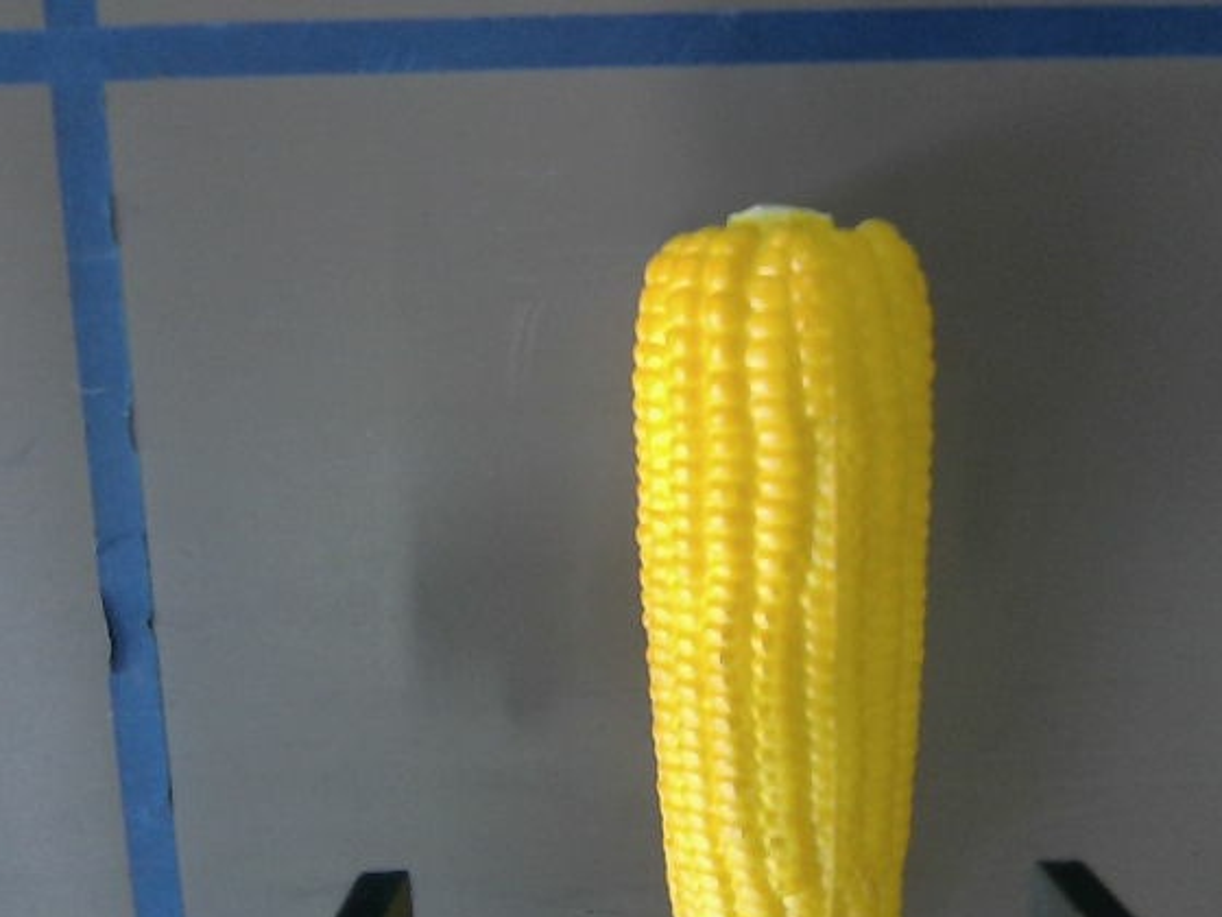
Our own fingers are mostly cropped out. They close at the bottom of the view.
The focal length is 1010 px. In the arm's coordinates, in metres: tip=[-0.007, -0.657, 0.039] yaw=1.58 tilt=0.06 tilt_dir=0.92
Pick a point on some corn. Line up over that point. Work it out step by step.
Corn: at (782, 359)
Spot straight below the gripper: (700, 842)
Gap right in the picture ≈ 0.013 m
Gap up in the picture ≈ 0.084 m
Picture right, in the arm's axes = (cos(yaw), sin(yaw)) = (cos(1.58), sin(1.58)) = (-0.009, 1.000)
Picture up, in the arm's axes = (-sin(yaw), cos(yaw)) = (-1.000, -0.009)
Move = gap right × picture right + gap up × picture up = 0.013 × (-0.009, 1.000) + 0.084 × (-1.000, -0.009) = (-0.084, 0.012) m
Goal = tip + move = (-0.007, -0.657) + (-0.084, 0.012) = (-0.091, -0.645) m
Distance to move = √((-0.084)² + 0.012²) = 0.085 m
Already lined up (within 0.02 m)? 0.085 ≥ 0.02, so no
